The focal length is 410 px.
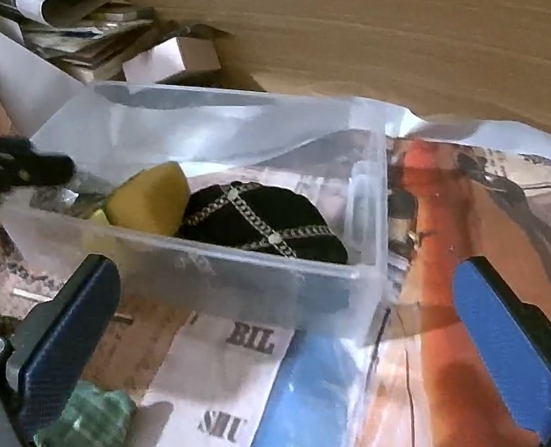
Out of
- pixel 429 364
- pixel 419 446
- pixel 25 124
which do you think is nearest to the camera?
pixel 419 446

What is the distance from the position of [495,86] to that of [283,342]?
28.6cm

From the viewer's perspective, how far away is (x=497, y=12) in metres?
0.278

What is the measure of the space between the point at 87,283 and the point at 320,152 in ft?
0.960

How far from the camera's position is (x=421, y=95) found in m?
0.359

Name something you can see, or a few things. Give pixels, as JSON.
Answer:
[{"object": "clear plastic bin", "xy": [350, 281]}]

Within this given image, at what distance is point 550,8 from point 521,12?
0.028 metres

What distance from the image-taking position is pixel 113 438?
18.0 centimetres

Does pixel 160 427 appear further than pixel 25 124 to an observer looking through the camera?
No

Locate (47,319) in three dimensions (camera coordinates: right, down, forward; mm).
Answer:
(-50, 23, 80)

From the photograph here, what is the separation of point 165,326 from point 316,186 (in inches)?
6.77

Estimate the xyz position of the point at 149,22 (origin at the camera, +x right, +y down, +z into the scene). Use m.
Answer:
(-0.134, -0.204, 0.377)

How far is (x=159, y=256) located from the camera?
8.55 inches

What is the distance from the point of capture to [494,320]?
89mm

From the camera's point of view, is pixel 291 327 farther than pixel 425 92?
No

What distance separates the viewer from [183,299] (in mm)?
253

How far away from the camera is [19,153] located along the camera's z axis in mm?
187

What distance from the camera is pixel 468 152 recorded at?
0.379 m
